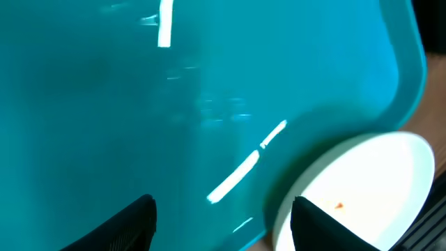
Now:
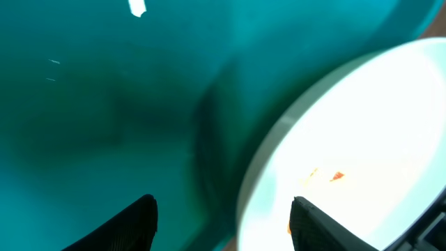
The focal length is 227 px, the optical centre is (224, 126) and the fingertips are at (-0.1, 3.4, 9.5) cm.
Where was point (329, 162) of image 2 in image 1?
[337, 195]
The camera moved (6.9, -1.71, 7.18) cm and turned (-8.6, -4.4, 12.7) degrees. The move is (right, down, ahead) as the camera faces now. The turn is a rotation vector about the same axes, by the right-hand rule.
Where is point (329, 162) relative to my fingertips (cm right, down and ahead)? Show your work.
Match in image 1: (337, 195)
Lens distortion: small
Without the rotation = (337, 195) rotated by (8.6, 4.4, -12.7) degrees = (365, 133)
Shift in x = 365 - 329 = 36 px
Pixels from centre = 365 - 224 = 141 px
Depth = (focal length * move right - pixels from centre * move ahead) / shift = (227 * 6.9 - 141 * 7.18) / 36 = (1566.3 - 1012.38) / 36 = 553.92 / 36 = 15.4 cm
Right of the camera = (x - centre x) * depth / focal length = (329 - 224) * 15.4 / 227 = 7.1 cm
Down from the camera = (y - centre y) * depth / focal length = (162 - 126) * 15.4 / 227 = 2.4 cm
From the fingertips = (right, down, depth) - fingertips = (7.1, 2.4, 15.4) - (-0.1, 3.4, 9.5) = (7.2, -1.0, 5.9) cm
Is that point where the fingertips would close? no
